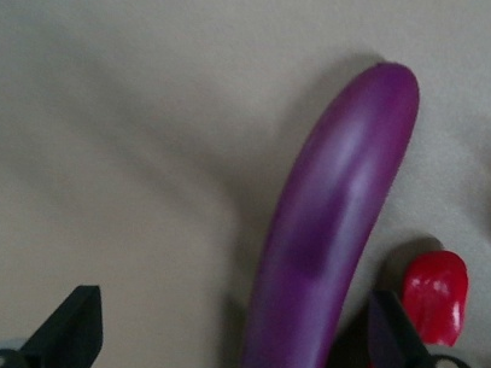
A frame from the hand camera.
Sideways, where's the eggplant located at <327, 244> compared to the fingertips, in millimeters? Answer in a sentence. The left/right displacement of the eggplant located at <327, 244> relative to the tool tip is 34mm to the right.
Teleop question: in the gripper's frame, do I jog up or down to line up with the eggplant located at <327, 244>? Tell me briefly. It's up.
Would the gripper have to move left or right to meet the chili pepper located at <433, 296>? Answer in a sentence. To bring the tool in line with the chili pepper located at <433, 296>, nudge it right.
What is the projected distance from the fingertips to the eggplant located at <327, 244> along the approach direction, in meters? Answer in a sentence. The forward offset of the eggplant located at <327, 244> from the gripper's fingertips along the gripper's axis is 0.015m.
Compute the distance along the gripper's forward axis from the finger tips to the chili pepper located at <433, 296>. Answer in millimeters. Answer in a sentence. The fingertips would come level with the chili pepper located at <433, 296> after a forward move of 29mm.
